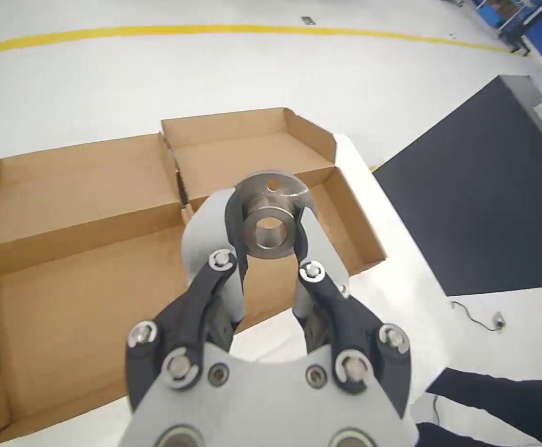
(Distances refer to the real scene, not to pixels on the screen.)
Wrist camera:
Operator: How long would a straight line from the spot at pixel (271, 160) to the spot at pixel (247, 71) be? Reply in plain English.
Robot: The Euclidean distance from the spot at pixel (271, 160) to the spot at pixel (247, 71) measures 151.6 centimetres.
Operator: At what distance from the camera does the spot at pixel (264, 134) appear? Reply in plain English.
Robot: The range from the camera to the spot at pixel (264, 134) is 58.6 centimetres.
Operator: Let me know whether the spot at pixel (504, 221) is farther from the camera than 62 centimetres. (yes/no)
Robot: yes
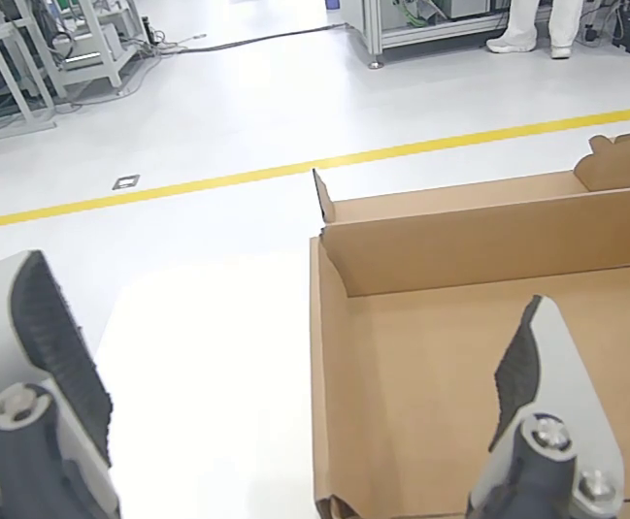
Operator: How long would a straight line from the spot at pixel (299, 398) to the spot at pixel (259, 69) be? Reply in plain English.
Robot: The Euclidean distance from the spot at pixel (299, 398) to the spot at pixel (259, 69) measures 322.0 centimetres.
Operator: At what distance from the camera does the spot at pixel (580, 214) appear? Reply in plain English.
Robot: The range from the camera to the spot at pixel (580, 214) is 37.1 centimetres.
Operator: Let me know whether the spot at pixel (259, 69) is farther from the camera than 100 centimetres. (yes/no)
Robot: yes
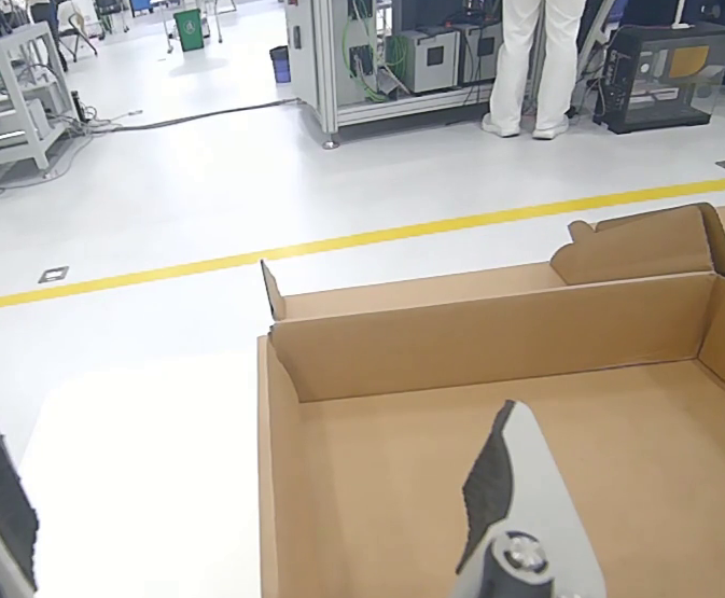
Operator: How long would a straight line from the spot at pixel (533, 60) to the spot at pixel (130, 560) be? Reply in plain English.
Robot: The Euclidean distance from the spot at pixel (533, 60) to the spot at pixel (130, 560) measures 316.2 centimetres.
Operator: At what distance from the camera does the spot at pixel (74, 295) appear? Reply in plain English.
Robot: The range from the camera to the spot at pixel (74, 295) is 194.8 centimetres.
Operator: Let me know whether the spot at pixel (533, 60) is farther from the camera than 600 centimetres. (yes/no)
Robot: no
